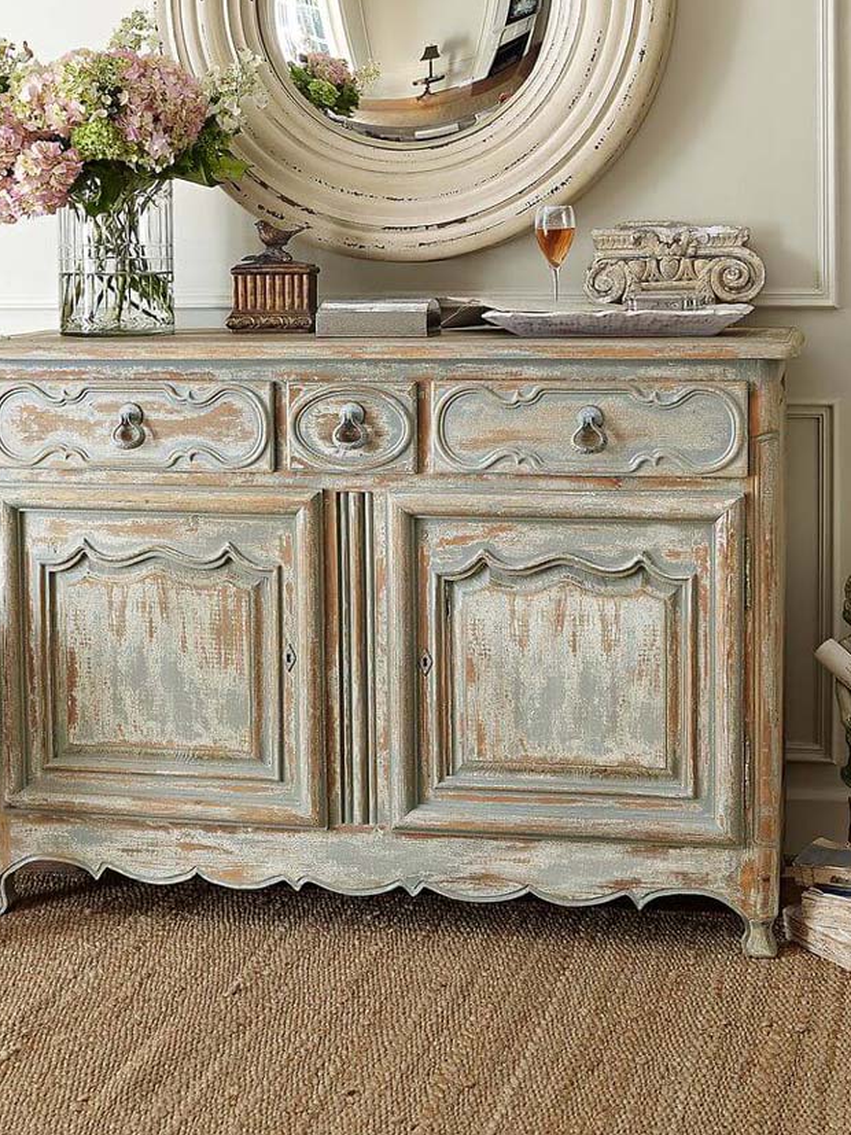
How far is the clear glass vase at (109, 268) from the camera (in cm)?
272.7
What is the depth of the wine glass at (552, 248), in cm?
256.6
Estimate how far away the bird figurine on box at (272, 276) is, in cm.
269.1
